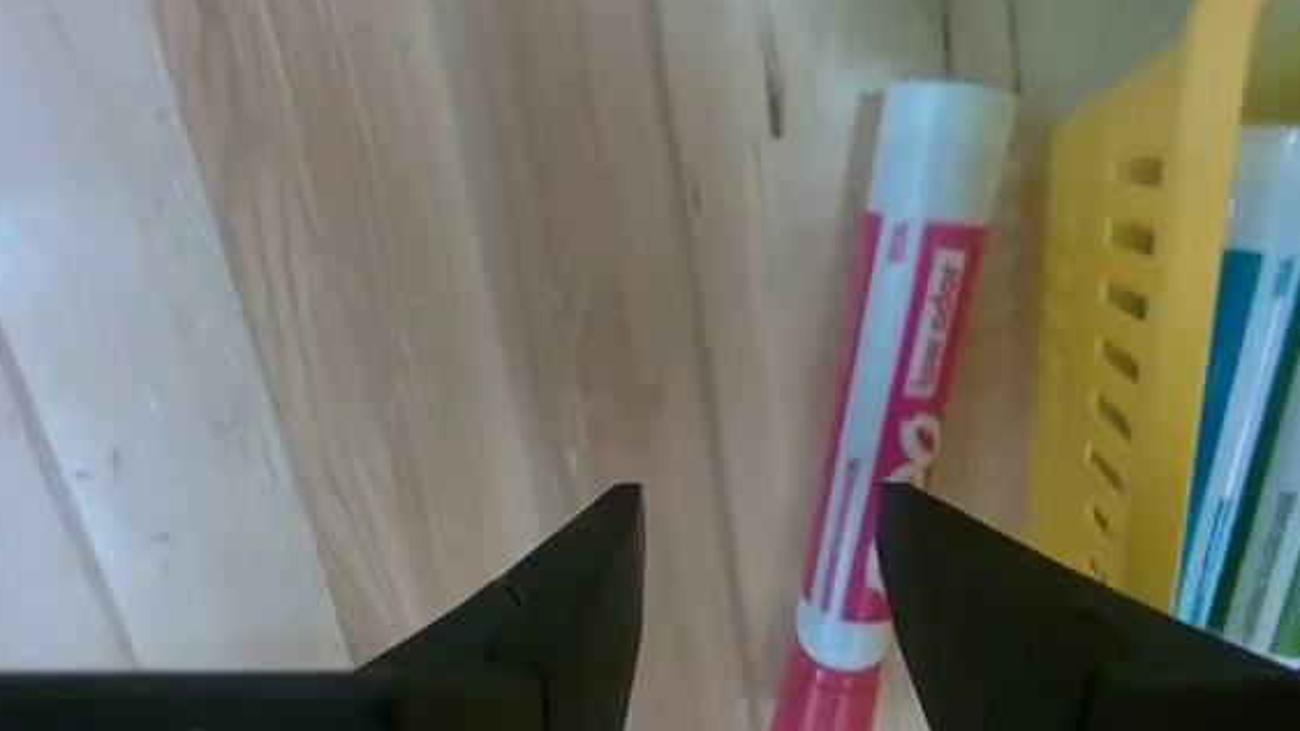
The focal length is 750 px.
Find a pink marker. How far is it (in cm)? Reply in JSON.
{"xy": [947, 119], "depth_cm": 9.9}
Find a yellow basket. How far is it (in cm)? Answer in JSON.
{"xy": [1146, 144], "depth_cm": 7.9}
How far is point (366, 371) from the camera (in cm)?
12.7
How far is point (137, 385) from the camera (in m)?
0.129
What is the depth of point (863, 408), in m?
0.112
